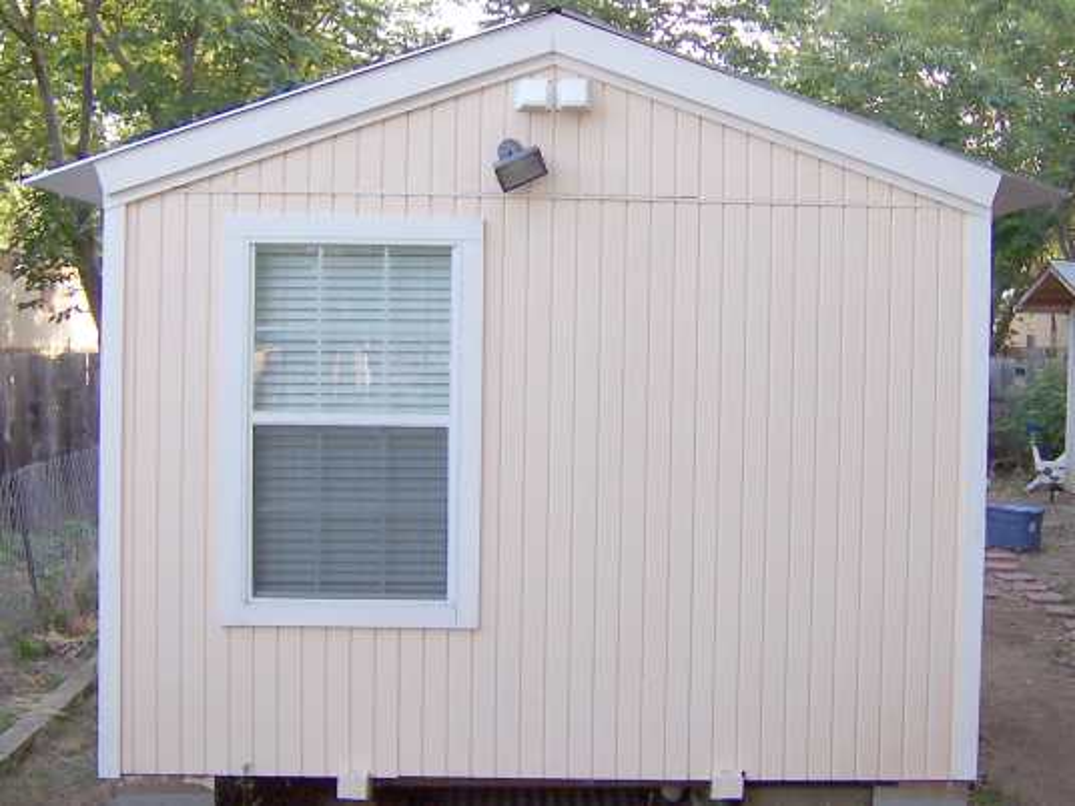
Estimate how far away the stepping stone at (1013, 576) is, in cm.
1076.6
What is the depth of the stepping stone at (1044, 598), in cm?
989.8
